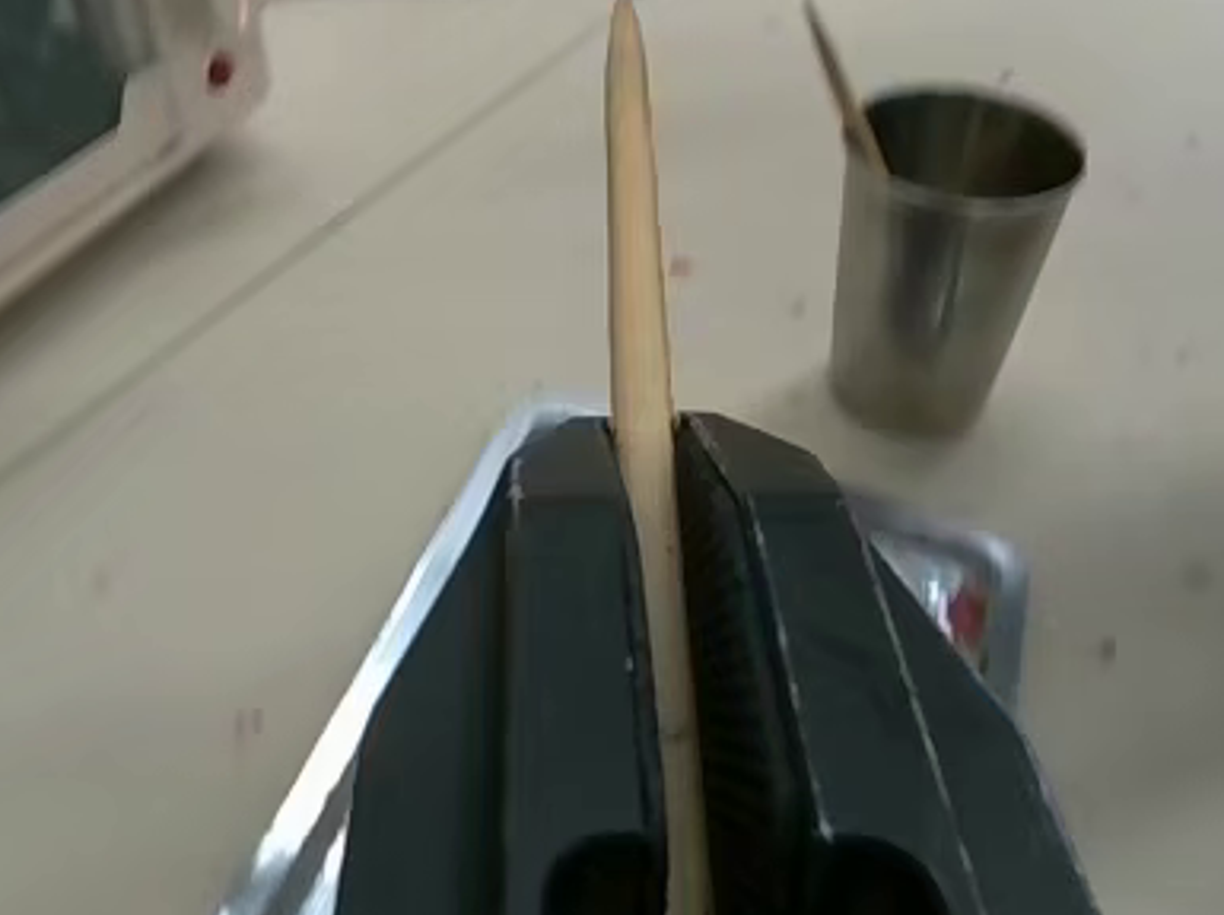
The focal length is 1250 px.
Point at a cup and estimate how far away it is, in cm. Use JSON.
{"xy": [948, 233], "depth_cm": 30.5}
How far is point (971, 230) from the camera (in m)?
0.303
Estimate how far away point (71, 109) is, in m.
0.363
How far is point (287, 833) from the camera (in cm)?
25.6
